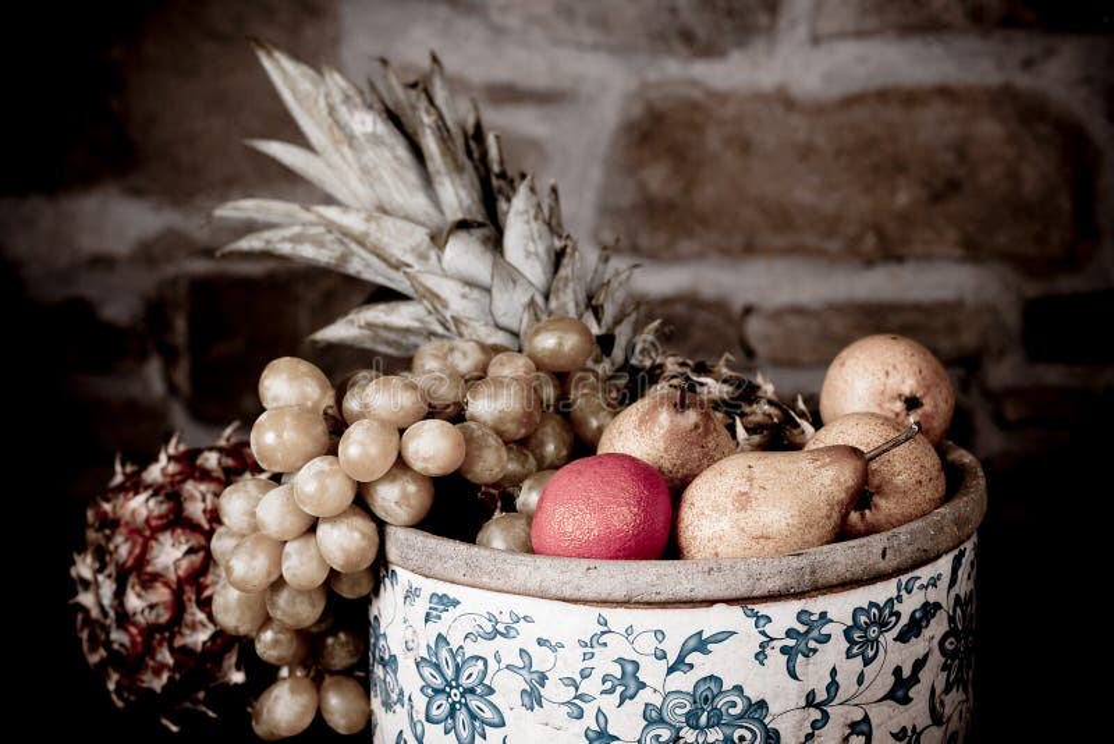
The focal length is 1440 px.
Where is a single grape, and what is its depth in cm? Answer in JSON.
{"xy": [504, 406], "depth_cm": 68.7}
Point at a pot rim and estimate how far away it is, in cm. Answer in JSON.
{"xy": [705, 571], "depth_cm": 57.4}
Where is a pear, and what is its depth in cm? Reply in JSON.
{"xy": [774, 499], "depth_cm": 61.1}
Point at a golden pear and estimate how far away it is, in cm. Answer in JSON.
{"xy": [886, 474], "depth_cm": 64.7}
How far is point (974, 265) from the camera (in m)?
1.041
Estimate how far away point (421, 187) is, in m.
0.802
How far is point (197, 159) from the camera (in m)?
1.032
